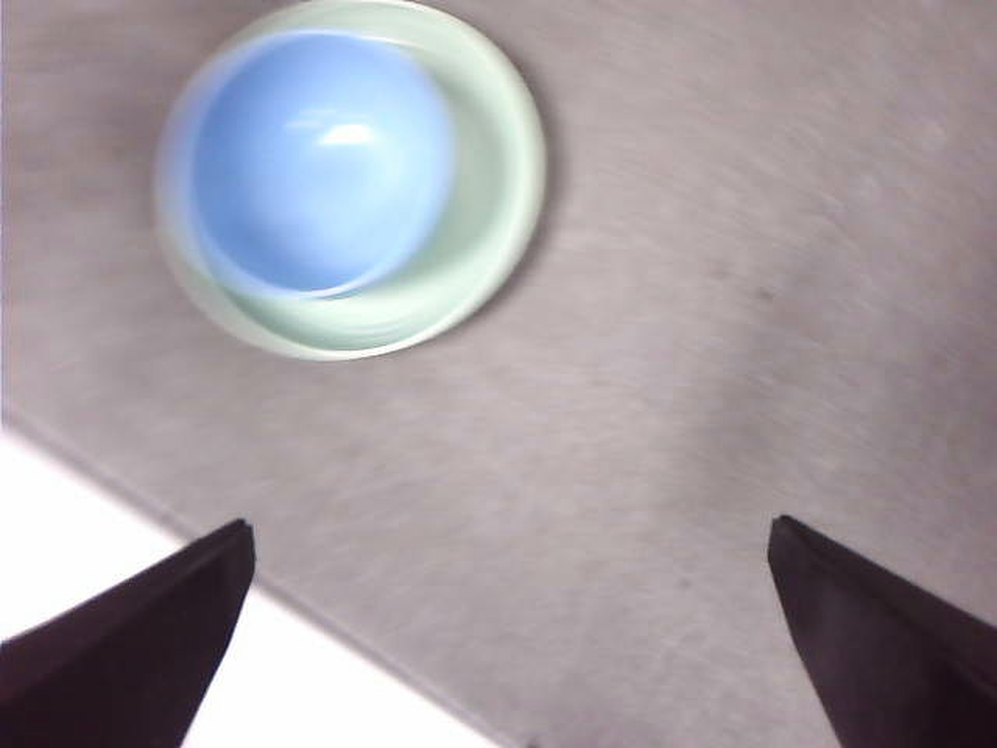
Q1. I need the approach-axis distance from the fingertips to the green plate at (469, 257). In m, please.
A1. 0.264 meters

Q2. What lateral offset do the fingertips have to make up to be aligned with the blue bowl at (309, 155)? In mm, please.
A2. 111 millimeters left

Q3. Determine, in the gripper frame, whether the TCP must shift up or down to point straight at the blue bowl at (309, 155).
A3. Up

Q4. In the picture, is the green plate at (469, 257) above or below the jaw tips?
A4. Above

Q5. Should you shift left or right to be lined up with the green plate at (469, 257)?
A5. Left

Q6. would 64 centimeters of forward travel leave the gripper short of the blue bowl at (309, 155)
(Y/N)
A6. N

